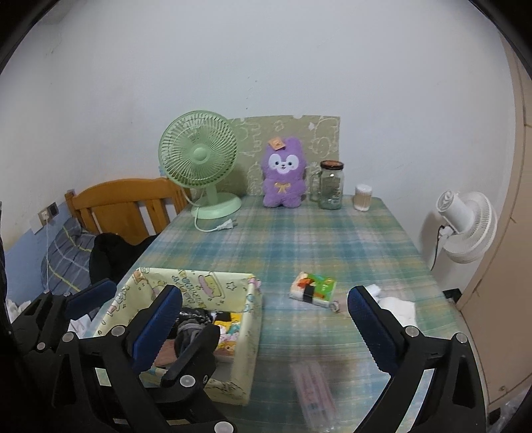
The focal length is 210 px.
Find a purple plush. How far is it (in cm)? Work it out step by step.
Pixel: (282, 173)
Edges: (262, 173), (305, 172)
Span in the image = sqrt((305 - 262)^2 + (173 - 172)^2) = 43 px
Actual span ≈ 13.4 cm
Distance from the camera = focal length * actual span / span in the image = 210 * 13.4 / 43 = 65.4 cm
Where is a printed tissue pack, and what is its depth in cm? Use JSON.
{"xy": [312, 288], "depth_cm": 32.6}
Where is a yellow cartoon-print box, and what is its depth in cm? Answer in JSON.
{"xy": [252, 320], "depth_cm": 21.7}
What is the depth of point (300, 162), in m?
0.60
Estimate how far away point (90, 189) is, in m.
0.78
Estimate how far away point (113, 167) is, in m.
0.74
